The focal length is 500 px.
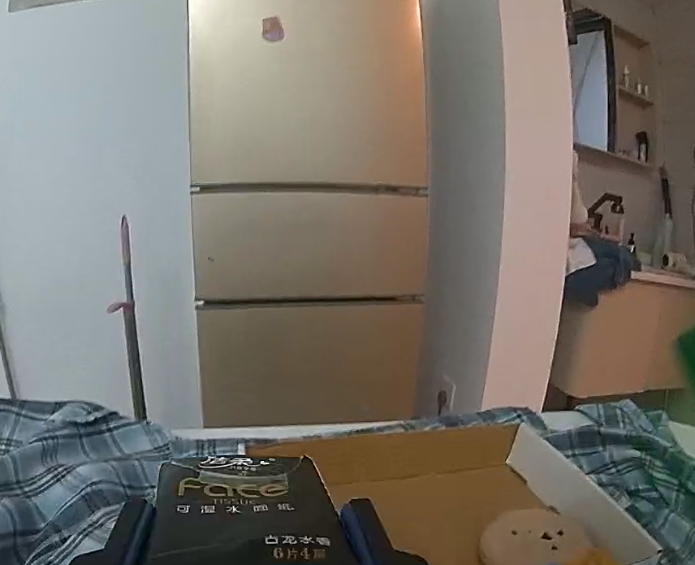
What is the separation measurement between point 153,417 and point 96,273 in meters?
0.534

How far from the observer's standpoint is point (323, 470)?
35.3 cm

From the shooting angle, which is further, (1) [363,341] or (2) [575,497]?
(1) [363,341]

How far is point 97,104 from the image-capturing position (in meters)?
1.361

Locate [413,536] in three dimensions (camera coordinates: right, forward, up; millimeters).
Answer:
(50, 304, -166)

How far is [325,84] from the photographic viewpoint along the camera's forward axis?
40.97 inches

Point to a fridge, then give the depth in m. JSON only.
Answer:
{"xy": [306, 158], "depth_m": 1.057}

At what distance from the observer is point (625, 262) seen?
4.496 ft

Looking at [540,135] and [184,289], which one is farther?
[184,289]

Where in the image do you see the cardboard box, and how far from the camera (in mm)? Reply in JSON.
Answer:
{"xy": [574, 492], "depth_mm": 326}

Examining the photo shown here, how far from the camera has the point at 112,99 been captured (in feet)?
4.502

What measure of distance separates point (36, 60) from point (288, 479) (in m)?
1.687

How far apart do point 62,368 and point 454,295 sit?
4.305ft

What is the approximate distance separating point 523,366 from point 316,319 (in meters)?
0.675

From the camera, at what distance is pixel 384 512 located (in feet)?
1.080

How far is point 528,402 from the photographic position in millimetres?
1439

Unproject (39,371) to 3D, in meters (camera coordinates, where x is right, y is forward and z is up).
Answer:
(-1.037, 1.439, -0.273)

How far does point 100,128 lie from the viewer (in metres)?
1.376

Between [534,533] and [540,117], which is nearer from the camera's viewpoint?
[534,533]
